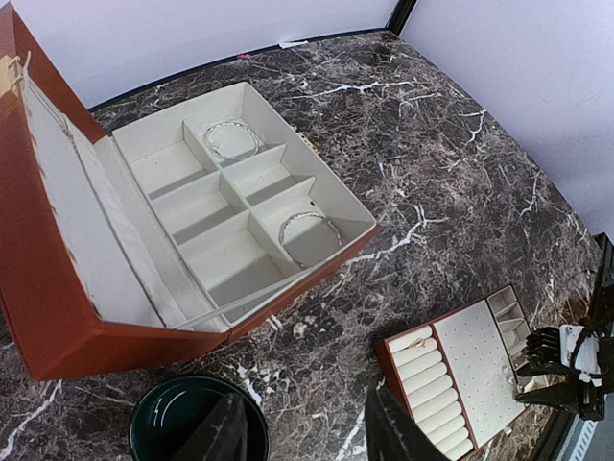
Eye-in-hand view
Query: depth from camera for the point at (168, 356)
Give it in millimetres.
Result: approximately 146 mm
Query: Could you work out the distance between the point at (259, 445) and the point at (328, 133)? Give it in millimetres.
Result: approximately 375 mm
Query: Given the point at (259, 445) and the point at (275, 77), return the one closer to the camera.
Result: the point at (259, 445)
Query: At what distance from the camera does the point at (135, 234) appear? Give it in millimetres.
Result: approximately 228 mm
